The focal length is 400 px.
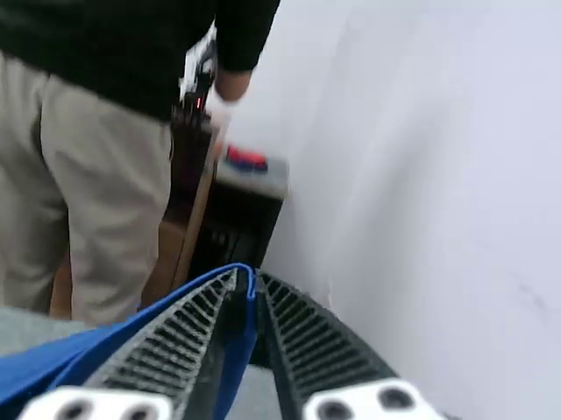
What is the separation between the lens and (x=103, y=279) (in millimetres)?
740

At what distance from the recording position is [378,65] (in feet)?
3.841

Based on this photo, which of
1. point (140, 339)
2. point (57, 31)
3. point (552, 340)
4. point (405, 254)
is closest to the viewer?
point (140, 339)

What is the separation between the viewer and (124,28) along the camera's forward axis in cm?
55.6

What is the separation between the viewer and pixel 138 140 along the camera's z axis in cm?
63.9

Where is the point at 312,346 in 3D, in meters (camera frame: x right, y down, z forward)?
(0.009, 0.033, 0.092)

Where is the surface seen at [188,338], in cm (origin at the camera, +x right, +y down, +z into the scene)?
(-2.0, 3.2, 9.4)

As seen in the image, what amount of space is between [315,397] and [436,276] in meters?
0.670

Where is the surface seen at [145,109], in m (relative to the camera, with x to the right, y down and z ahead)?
(-0.203, -0.147, 0.624)

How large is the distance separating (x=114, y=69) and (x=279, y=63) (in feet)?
3.764

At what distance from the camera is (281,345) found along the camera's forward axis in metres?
0.092

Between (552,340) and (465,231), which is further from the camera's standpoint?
(465,231)

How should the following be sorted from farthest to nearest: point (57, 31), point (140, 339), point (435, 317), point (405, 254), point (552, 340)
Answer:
point (405, 254), point (435, 317), point (57, 31), point (552, 340), point (140, 339)

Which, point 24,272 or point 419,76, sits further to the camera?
point 419,76

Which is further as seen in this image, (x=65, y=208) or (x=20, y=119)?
(x=65, y=208)

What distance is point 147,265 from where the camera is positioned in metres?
0.781

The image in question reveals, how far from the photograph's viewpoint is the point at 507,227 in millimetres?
562

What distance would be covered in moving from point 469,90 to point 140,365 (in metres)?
0.792

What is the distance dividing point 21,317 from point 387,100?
3.052 ft

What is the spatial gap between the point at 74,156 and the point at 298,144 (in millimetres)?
1241

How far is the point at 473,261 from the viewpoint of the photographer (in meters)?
0.605

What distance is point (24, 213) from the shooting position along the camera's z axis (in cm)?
67.0

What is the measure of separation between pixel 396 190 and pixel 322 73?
0.923 meters
